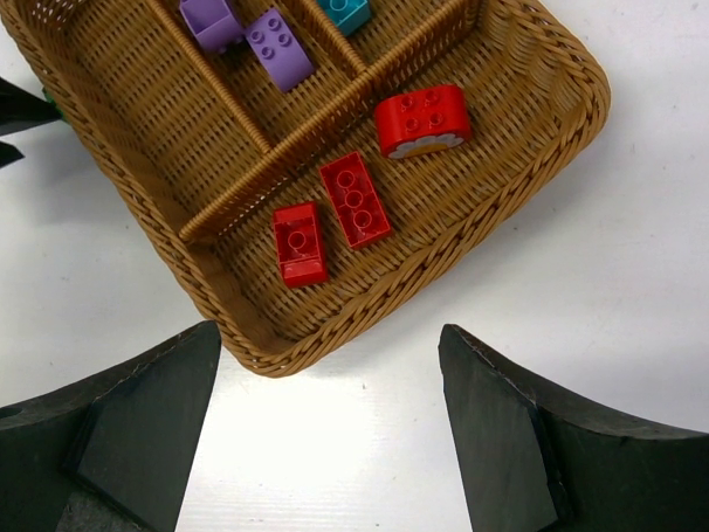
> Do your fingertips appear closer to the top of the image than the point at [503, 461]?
Yes
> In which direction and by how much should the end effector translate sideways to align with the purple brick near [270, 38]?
Left 5.3 cm
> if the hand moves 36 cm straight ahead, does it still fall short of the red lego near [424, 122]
No
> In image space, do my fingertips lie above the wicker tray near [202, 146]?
No
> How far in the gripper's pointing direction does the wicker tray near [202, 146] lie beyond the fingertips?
24.3 cm
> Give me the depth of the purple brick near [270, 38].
34.8 cm
